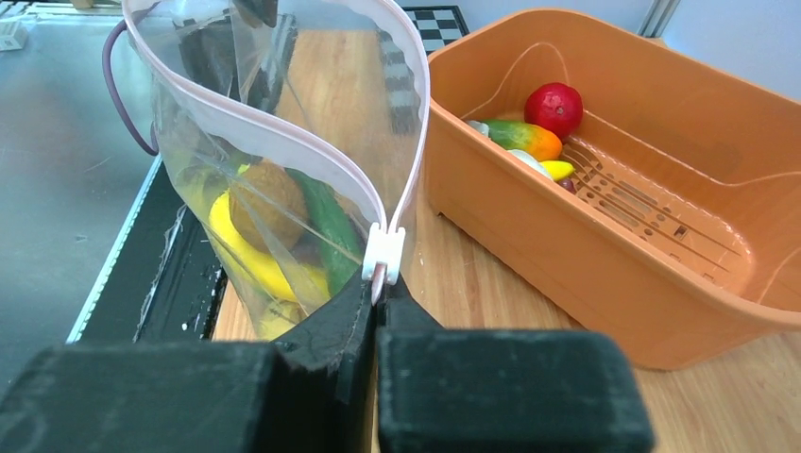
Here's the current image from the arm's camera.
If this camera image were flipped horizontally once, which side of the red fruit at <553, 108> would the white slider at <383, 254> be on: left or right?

Right.

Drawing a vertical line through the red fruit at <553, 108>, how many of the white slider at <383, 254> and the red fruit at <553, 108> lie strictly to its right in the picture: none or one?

None.

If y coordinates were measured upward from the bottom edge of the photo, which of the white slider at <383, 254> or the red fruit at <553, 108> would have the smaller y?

The white slider.

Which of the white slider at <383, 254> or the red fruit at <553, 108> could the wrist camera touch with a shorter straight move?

The white slider.

